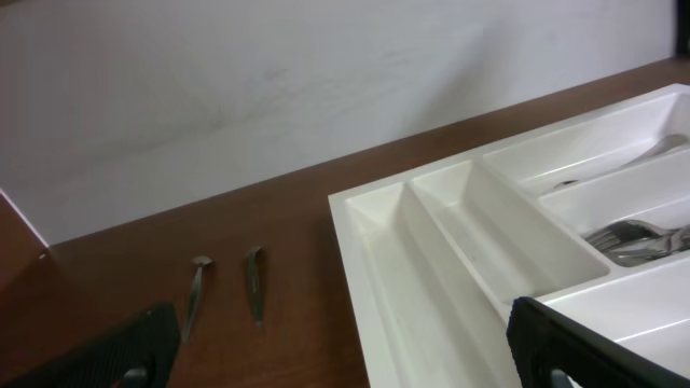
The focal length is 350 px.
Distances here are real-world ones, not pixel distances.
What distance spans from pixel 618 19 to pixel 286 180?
0.609 meters

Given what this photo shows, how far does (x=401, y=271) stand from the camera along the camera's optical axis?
345mm

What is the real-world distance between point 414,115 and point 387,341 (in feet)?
1.489

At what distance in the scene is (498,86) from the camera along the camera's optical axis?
0.599 m

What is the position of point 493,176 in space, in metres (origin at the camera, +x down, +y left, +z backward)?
(-0.020, -0.153, -0.364)

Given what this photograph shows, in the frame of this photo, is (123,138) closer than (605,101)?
No

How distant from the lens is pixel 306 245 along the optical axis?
0.426m

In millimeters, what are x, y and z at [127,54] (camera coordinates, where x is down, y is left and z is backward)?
(-210, 327, -518)

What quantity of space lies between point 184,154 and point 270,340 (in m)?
0.400

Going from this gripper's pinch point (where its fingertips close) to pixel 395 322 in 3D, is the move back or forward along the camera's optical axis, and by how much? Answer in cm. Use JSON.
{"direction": "forward", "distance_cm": 19.8}

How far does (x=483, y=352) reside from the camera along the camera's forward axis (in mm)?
249

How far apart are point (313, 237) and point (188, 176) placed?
12.06 inches

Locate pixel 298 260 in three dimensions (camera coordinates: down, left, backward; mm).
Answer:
(75, 56, -405)

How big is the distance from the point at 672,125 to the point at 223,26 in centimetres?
59.7

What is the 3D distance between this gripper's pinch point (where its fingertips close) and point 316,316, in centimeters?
24.5

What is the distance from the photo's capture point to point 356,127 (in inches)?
23.83

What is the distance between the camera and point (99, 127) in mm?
560

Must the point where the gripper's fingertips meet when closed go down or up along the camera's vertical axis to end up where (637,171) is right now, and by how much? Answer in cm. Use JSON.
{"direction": "up", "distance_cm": 5.4}

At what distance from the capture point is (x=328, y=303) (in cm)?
33.6

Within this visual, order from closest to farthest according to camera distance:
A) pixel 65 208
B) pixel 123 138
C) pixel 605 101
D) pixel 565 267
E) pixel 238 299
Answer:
pixel 565 267
pixel 238 299
pixel 605 101
pixel 123 138
pixel 65 208

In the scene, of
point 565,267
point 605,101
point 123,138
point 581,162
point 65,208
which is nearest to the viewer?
point 565,267

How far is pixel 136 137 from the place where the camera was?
57.3 cm

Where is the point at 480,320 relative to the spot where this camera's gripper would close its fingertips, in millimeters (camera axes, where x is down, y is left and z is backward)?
(61, -102, -168)

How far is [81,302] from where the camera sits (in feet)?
1.502

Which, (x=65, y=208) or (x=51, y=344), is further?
(x=65, y=208)

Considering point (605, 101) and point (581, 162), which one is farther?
point (605, 101)

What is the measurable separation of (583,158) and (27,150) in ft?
2.686
